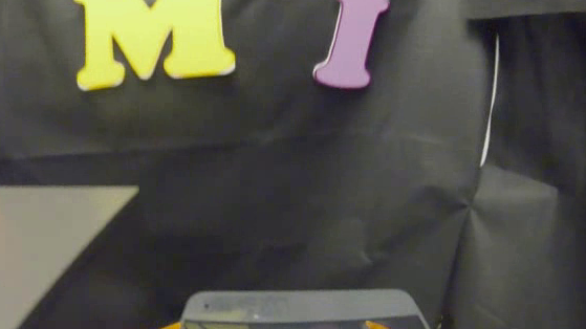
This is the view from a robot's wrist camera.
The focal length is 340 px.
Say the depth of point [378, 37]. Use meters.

0.727 m

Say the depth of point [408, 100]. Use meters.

0.757 m

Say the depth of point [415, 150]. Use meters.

0.775 m

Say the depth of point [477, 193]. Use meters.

0.738 m

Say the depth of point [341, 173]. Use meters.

0.833 m

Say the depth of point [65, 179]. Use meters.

0.701 m

